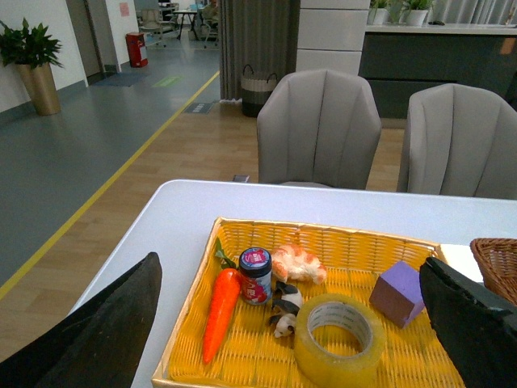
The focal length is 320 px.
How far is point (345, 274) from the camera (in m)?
0.546
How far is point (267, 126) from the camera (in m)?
1.045
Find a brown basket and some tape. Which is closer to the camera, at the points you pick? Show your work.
Brown basket: pixel (494, 254), depth ≈ 53.4 cm
Tape: pixel (329, 369), depth ≈ 36.3 cm
Depths: 36.3 < 53.4
Closer to the camera: tape
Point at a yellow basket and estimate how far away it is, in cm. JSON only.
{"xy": [252, 359], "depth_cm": 41.5}
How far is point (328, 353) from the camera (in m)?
0.370
